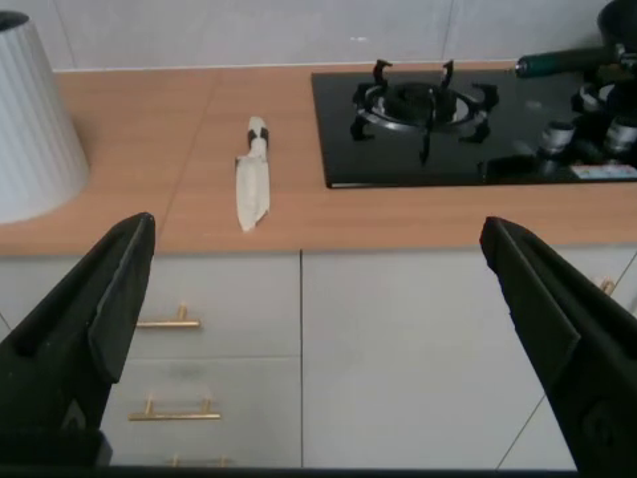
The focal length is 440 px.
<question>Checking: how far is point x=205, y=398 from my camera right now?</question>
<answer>0.705 m or so.</answer>
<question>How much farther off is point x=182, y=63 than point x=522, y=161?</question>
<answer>Roughly 0.320 m.</answer>
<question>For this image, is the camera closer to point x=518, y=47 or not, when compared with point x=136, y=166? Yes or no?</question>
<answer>No</answer>
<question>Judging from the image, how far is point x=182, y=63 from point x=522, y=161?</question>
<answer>Roughly 0.698 m.</answer>
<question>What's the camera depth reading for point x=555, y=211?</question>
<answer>Estimated at 0.500 m.</answer>
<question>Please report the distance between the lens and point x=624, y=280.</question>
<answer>The depth is 0.537 m.</answer>
